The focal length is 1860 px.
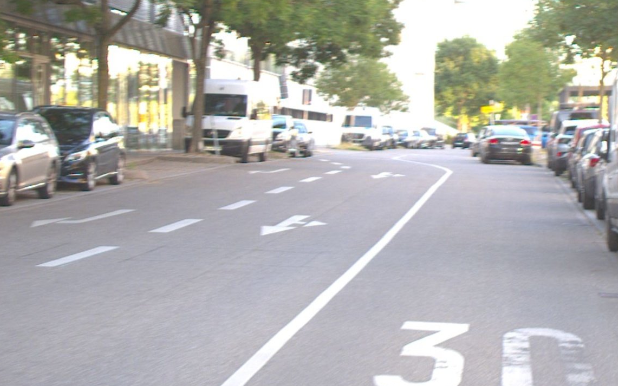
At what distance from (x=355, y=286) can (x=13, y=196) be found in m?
11.6

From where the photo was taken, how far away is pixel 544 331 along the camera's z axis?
48.8ft

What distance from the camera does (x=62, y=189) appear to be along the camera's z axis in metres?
31.7

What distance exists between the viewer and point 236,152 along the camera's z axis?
55.2 meters

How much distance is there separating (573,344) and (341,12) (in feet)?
127

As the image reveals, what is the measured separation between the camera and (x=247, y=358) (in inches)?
496

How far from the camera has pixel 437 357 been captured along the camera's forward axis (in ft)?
42.5

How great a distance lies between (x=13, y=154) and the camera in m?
29.4

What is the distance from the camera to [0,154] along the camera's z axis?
29302mm

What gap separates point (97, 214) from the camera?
97.8ft

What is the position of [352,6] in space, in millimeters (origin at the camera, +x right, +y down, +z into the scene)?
(1230, -5251, 52588)

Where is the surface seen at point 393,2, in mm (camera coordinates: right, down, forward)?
(2898, -6506, 63708)

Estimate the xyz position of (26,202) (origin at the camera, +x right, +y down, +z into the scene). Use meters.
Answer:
(-4.47, 0.15, 29.39)

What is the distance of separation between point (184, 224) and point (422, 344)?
562 inches

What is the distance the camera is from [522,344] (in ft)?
45.8
